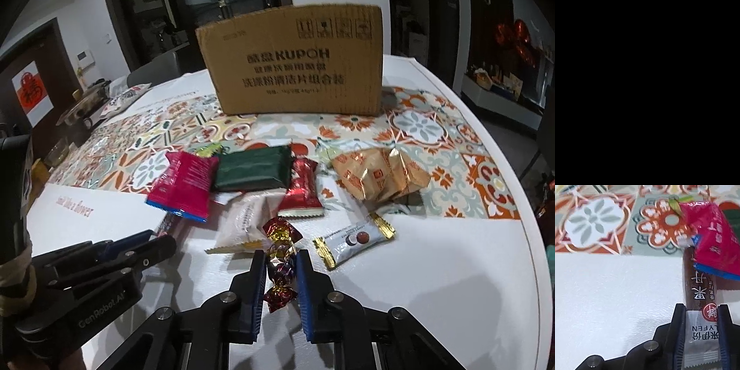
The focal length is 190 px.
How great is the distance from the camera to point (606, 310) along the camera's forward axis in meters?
0.152

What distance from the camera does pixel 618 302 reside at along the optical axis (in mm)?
154

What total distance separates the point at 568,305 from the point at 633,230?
97 mm

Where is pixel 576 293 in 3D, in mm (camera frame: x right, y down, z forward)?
(-64, 15, 162)

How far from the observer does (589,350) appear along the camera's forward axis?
0.137 m

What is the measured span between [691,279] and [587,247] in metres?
0.112

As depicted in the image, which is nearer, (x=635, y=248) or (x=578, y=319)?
(x=578, y=319)

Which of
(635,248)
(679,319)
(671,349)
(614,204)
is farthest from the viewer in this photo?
(614,204)

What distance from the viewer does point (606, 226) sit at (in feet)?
0.658

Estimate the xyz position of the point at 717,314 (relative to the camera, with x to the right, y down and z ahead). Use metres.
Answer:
(0.041, 0.022, 0.107)

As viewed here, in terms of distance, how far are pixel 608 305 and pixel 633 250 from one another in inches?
2.26

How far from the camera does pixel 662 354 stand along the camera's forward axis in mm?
80

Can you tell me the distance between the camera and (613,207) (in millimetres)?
217

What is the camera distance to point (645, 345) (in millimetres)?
84

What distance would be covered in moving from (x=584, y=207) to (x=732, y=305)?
203 mm

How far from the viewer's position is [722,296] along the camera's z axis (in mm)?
146

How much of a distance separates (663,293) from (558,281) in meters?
0.101

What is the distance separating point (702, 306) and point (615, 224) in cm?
13.1

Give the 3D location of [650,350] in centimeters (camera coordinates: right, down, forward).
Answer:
(0.0, 3.2, 8.1)

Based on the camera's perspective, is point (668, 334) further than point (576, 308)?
No

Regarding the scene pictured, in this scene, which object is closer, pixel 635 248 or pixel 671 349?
pixel 671 349

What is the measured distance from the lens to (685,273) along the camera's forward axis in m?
0.140

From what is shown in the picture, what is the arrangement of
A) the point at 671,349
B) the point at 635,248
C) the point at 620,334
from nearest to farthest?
1. the point at 671,349
2. the point at 620,334
3. the point at 635,248
